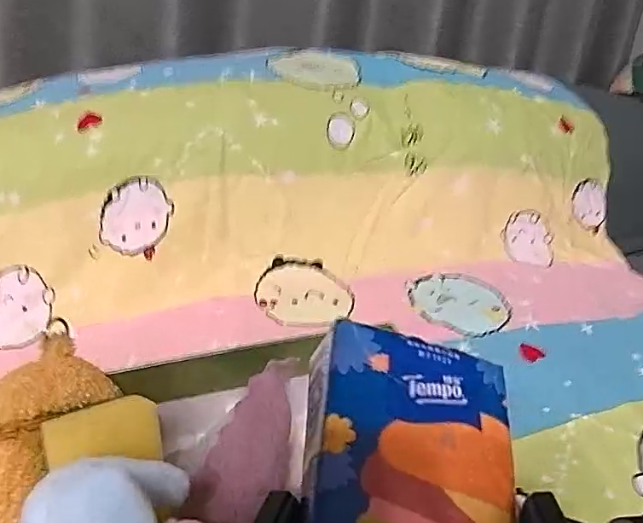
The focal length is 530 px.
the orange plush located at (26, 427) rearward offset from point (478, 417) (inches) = 4.0
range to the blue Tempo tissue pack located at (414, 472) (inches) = 4.1
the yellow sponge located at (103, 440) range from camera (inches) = 9.3
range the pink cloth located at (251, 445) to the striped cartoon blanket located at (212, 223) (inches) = 10.7
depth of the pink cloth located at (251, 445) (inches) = 10.9
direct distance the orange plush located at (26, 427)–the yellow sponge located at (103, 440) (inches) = 1.7
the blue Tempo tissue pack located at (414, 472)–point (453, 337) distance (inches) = 14.4
